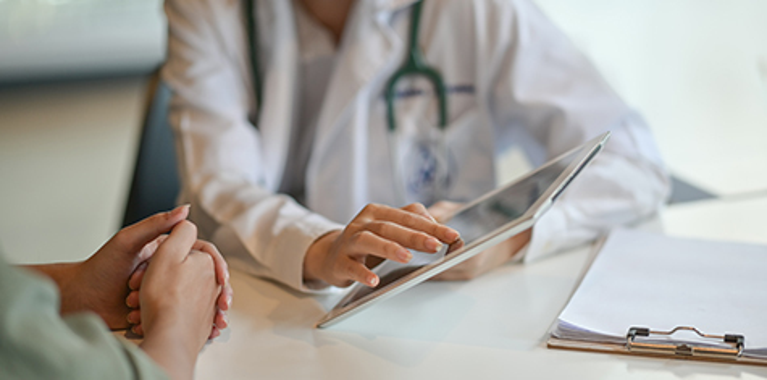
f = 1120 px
### What is the distance between the camera and the clipboard clip at (683, 346)? In millimeters, please. Number only.
979

### What does the clipboard clip at (683, 346) measure lengthwise? In millimeters, please. Number only.
100

